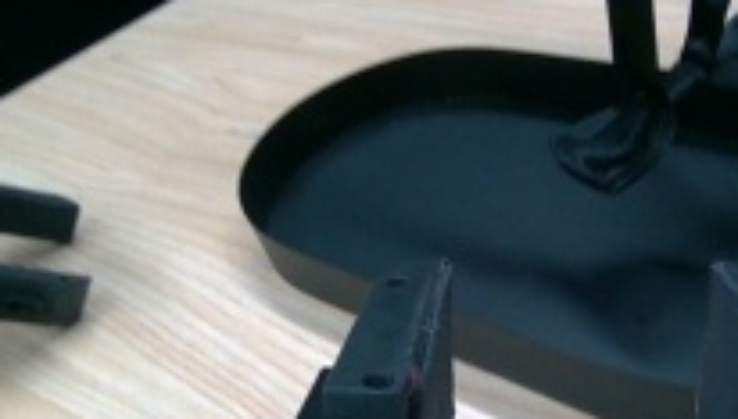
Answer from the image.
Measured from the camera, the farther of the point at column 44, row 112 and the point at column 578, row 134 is the point at column 44, row 112.
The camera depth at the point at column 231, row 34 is 58.1 cm.
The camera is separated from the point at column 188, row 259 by 37.6 cm.
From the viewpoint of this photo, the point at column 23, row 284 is 33.9 cm away.
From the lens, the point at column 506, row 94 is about 38.9 cm away.
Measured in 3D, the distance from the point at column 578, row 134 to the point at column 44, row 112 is 40.3 cm.
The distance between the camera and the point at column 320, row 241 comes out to 35.2 cm.
